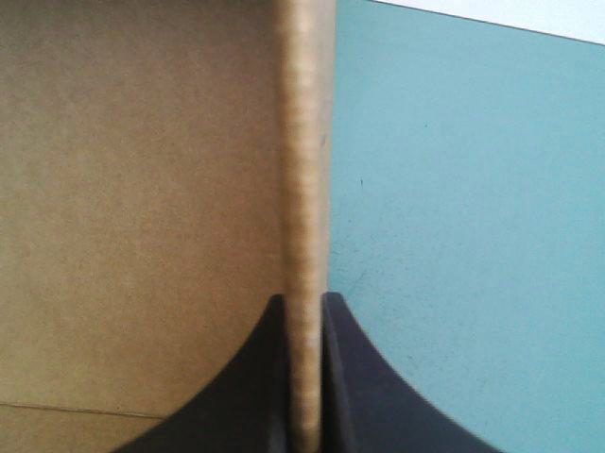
- camera range to the spot at pixel (572, 301): 15.8 inches.
- range to the spot at pixel (449, 332): 15.7 inches.
- foreground pick, the spot at pixel (79, 220) vs the spot at pixel (482, 156): The spot at pixel (79, 220).
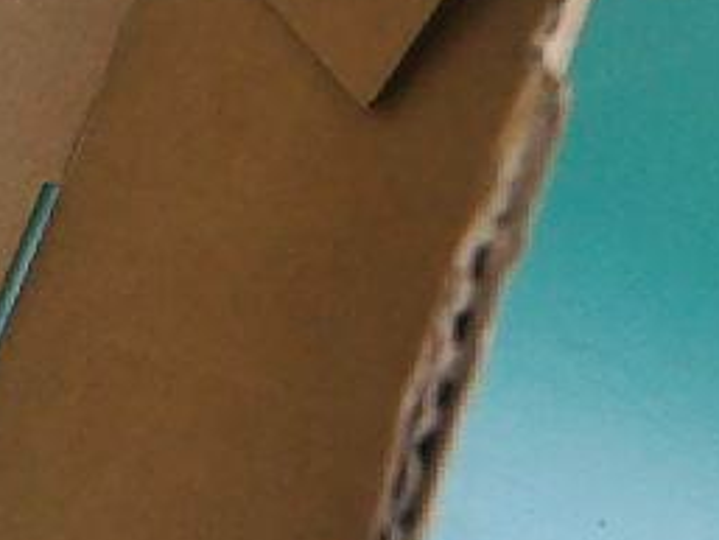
- camera range to the spot at pixel (642, 334): 13.9 inches.
- range to the spot at pixel (630, 345): 13.8 inches.
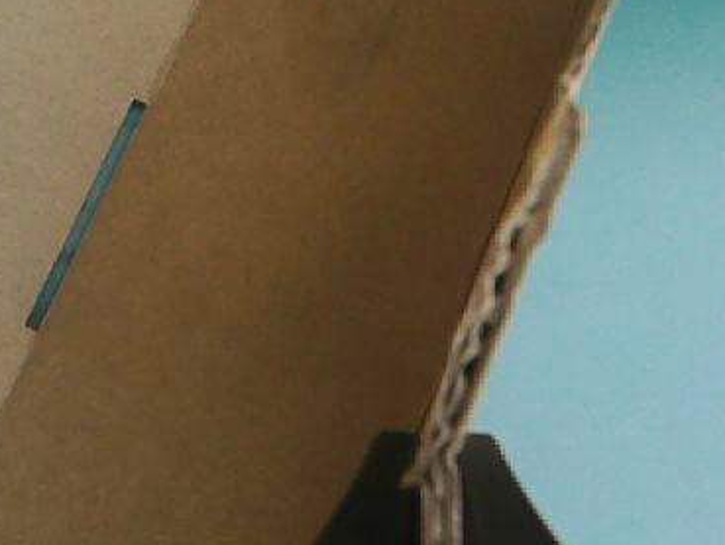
- camera range to the spot at pixel (627, 345): 11.8 inches.
- range to the spot at pixel (407, 496): 4.0 inches.
